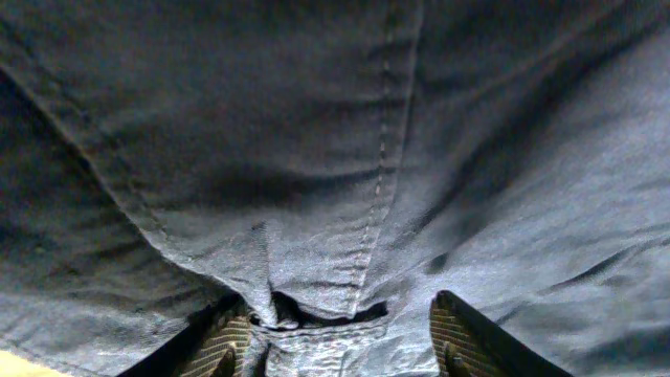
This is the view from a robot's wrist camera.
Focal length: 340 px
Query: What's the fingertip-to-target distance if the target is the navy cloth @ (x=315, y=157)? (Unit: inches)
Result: 1.8
